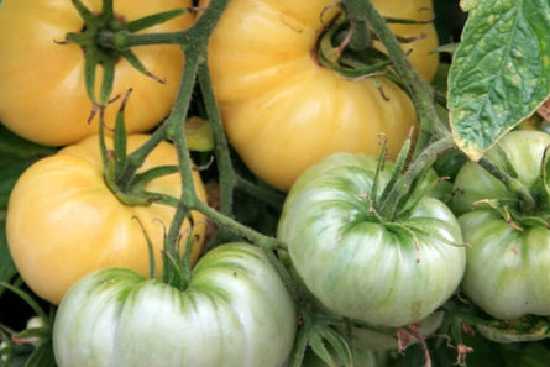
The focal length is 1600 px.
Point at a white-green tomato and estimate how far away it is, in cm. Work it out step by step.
Location: (174, 336)
Edge pixels: (58, 363), (293, 309)
Apparent span = √((293 - 58)² + (363 - 309)²) = 241 px
Actual span ≈ 7.9 cm
Distance = focal length · actual span / apparent span = 1600 · 7.9 / 241 = 52.4 cm
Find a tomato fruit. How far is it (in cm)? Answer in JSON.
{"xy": [289, 66], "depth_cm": 60.5}
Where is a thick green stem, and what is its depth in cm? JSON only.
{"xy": [186, 94], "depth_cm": 58.4}
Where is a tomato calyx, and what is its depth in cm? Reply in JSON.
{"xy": [108, 36], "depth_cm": 60.0}
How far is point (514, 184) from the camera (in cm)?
52.6
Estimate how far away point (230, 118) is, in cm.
61.0
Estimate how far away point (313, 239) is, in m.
0.508
